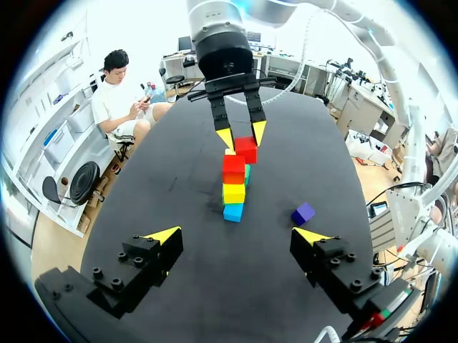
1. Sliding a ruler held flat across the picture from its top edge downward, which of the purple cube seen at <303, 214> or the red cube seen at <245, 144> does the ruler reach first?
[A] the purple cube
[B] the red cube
B
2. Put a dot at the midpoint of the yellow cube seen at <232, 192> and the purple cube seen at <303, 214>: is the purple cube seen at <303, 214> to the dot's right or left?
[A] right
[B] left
A
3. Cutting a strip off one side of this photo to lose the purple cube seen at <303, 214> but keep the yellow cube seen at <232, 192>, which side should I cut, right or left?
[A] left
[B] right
B
